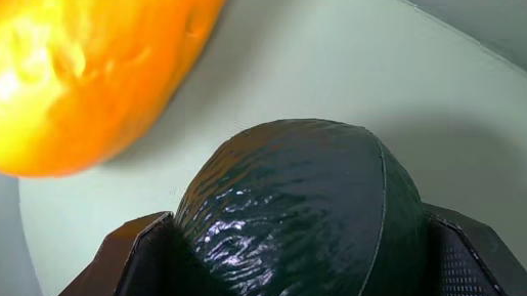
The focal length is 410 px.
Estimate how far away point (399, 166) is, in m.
0.077
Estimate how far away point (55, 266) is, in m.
0.160
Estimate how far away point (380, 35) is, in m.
0.116
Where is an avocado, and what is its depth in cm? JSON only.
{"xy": [293, 281], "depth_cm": 6.6}
